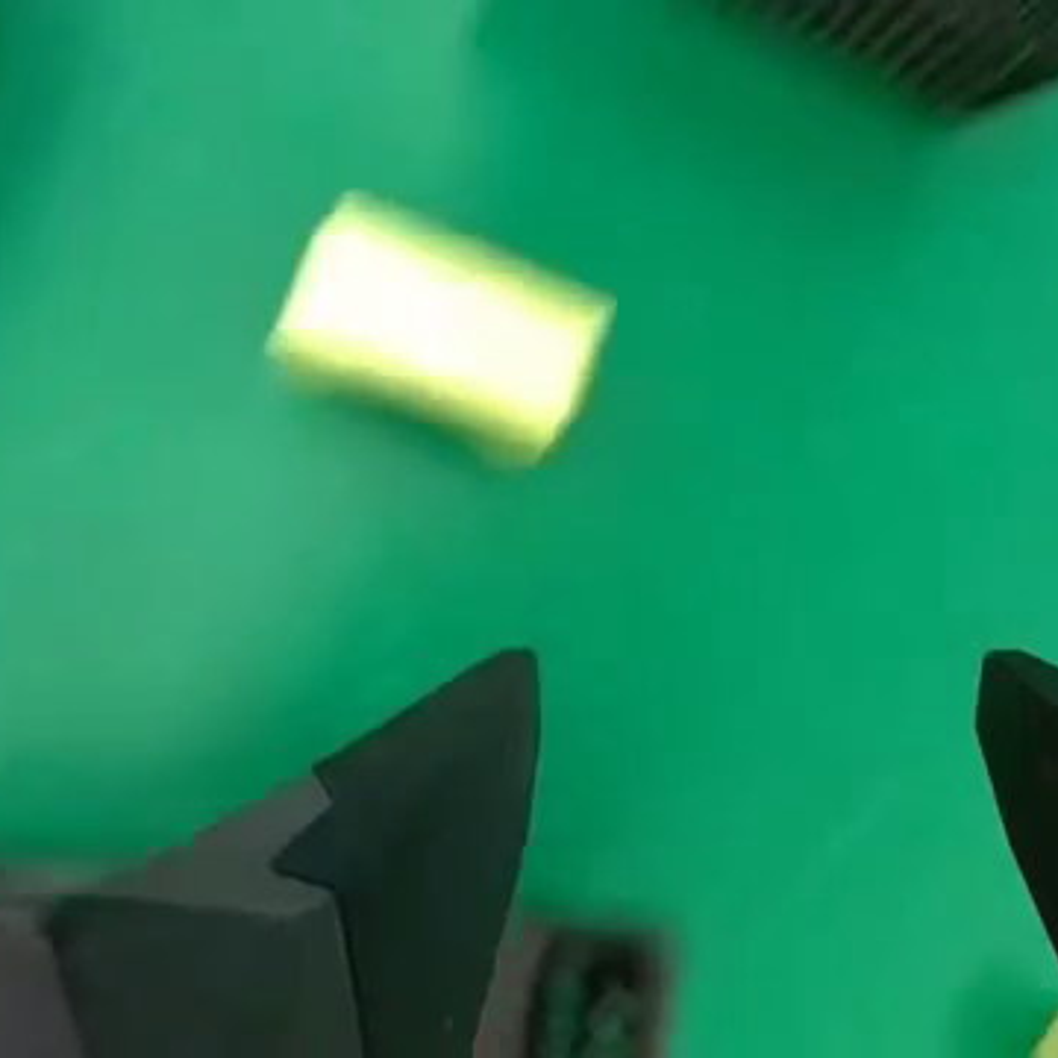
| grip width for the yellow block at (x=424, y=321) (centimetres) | 6.9 |
